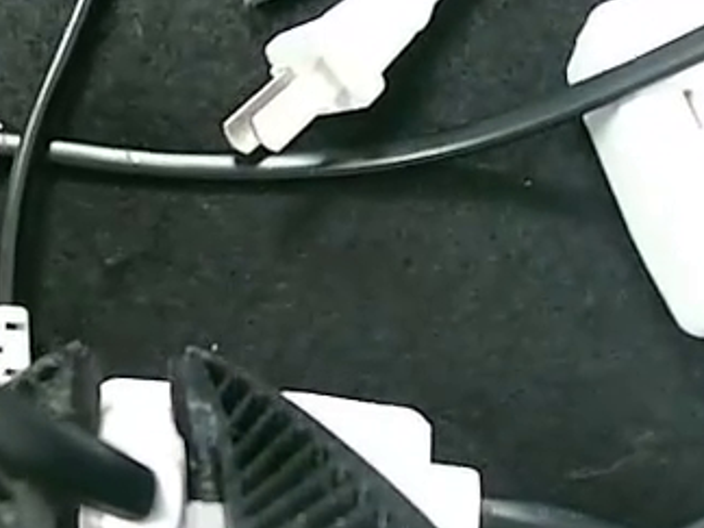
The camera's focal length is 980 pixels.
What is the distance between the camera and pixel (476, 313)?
Roughly 16.0 cm from the viewpoint.

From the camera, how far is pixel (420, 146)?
Approximately 15.9 cm.

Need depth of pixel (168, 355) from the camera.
Somewhere near 15.9 cm.

